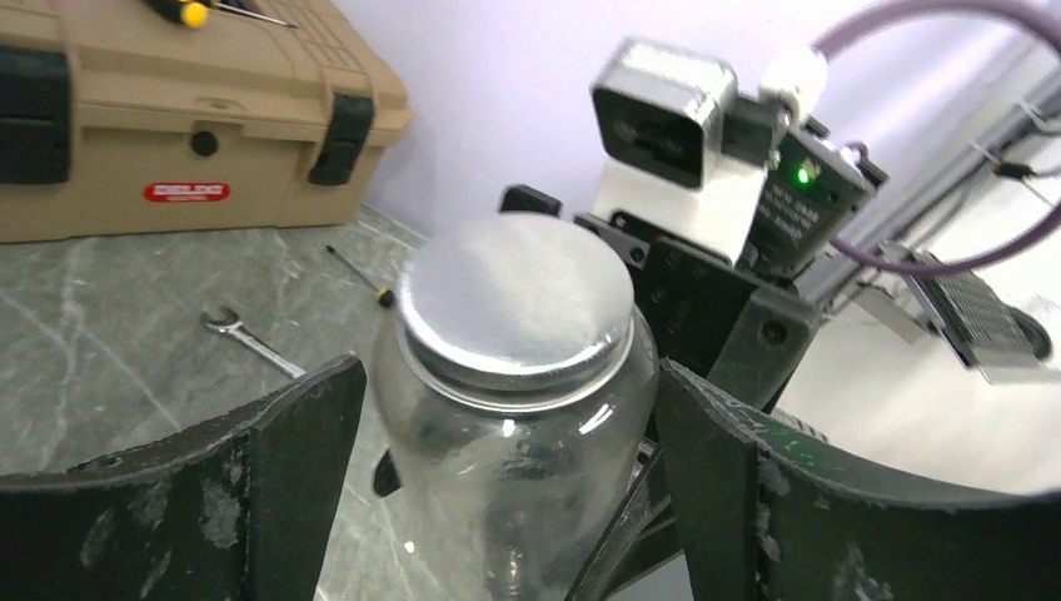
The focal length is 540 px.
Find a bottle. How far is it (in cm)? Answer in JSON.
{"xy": [513, 368], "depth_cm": 11.0}
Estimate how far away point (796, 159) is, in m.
0.217
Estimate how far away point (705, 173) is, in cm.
17.7
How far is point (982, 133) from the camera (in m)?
0.631
